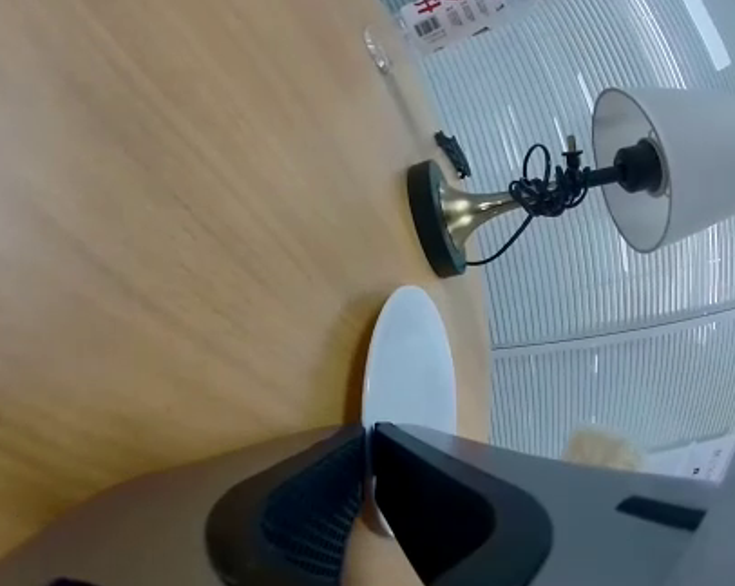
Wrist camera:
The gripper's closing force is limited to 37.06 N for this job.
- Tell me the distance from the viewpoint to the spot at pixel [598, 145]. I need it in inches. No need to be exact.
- Approximately 9 inches
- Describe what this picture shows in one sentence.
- A tilted view from a gripper shows a wooden table with a white plate, a lamp with its cord bundled around the stem, and a few small items, in front of a ribbed translucent panel.
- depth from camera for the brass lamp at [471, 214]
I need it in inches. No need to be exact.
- Approximately 10 inches
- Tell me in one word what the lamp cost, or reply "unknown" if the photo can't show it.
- Unknown
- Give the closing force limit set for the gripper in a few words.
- 37.06 N
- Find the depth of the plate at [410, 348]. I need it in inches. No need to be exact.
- Approximately 7 inches
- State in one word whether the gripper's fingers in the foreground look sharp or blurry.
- Blurry
